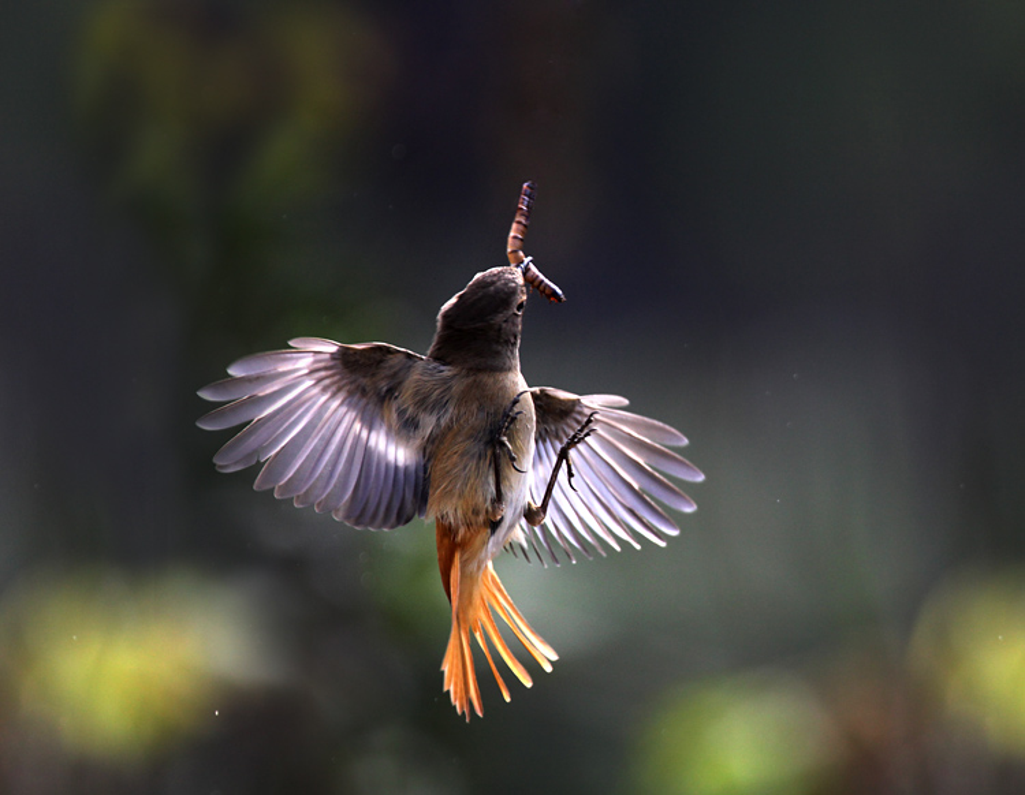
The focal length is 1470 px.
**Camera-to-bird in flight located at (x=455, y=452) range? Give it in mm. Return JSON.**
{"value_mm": 481}

